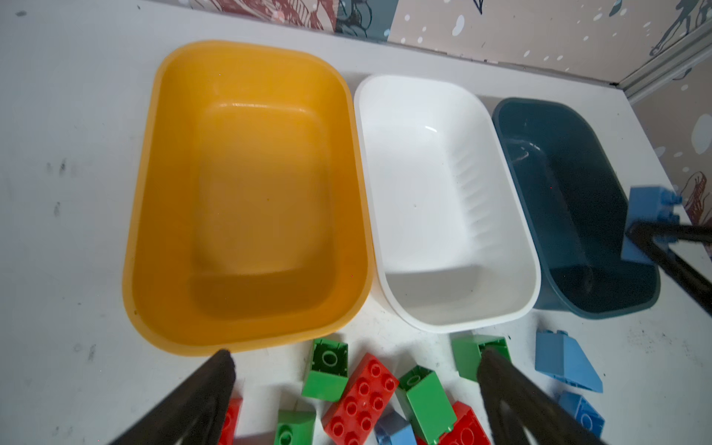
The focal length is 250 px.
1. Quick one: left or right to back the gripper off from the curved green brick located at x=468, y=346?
left
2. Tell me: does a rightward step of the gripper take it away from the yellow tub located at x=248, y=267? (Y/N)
Y
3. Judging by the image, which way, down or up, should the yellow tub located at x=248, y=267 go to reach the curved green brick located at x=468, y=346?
down
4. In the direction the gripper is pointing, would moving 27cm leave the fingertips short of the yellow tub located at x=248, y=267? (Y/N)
N
